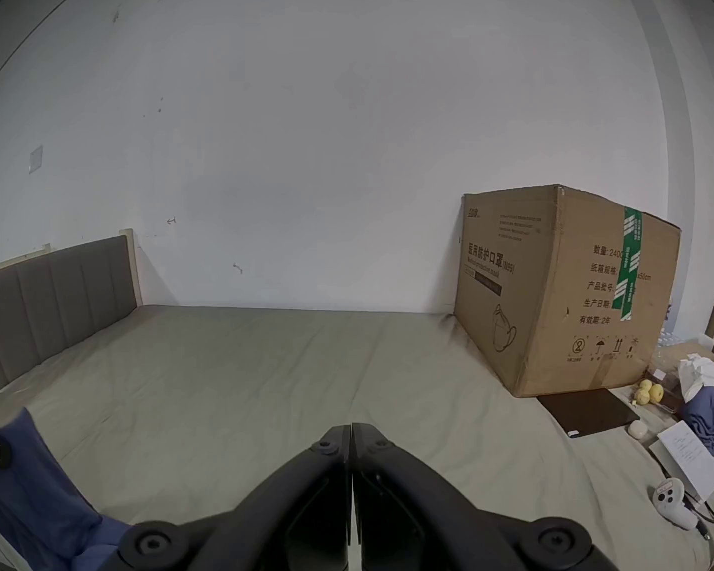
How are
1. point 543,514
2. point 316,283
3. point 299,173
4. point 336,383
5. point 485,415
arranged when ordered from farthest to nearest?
point 316,283, point 299,173, point 336,383, point 485,415, point 543,514

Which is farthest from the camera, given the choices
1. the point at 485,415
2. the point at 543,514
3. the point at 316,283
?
the point at 316,283

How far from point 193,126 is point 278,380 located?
3.659 ft

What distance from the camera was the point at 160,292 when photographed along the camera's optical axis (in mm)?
1172

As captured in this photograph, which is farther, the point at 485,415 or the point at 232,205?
the point at 232,205

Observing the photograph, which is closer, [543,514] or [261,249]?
[543,514]

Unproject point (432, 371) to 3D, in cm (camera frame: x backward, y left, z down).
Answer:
(-70.9, -19.8, 22.4)

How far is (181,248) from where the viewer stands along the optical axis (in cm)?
112.1

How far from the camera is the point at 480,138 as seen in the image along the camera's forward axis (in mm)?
988

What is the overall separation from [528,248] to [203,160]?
1221mm

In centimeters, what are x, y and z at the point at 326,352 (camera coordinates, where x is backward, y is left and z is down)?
(-79.6, 8.6, 19.1)

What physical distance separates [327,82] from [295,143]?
0.950 feet

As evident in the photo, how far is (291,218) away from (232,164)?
34.7 centimetres

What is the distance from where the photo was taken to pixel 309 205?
1.077 meters

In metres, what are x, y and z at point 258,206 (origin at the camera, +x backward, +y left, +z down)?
(-1.078, 0.395, -0.321)

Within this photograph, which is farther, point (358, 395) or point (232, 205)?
point (232, 205)

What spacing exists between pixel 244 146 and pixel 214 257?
1.600 ft

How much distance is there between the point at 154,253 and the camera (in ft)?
3.696

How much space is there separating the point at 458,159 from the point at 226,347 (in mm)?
1080

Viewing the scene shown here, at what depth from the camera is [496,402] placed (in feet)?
1.863

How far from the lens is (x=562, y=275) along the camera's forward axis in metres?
0.504

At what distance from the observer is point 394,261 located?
1129 millimetres

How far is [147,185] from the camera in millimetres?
1044
